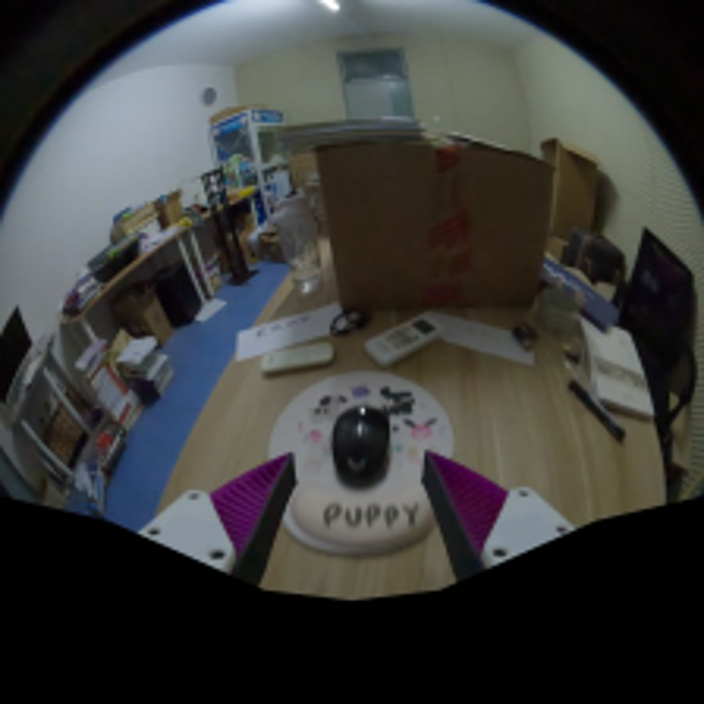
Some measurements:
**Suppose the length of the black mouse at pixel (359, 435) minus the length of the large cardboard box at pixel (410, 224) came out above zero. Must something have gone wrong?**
yes

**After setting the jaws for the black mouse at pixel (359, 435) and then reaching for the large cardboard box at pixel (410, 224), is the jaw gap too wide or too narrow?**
too narrow

